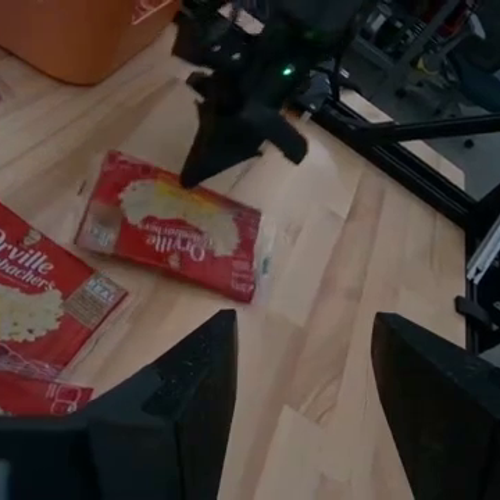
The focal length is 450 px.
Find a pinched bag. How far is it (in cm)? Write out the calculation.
Pixel: (172, 224)
Edges: (89, 196), (256, 253)
Apparent size = √((256 − 89)² + (253 − 196)²) = 176 px
Real size ≈ 16.0 cm
Depth = focal length × real size ÷ apparent size = 450 × 16.0 ÷ 176 = 40.9 cm
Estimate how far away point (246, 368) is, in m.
0.376
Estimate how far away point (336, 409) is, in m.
0.397
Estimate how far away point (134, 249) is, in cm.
37.3
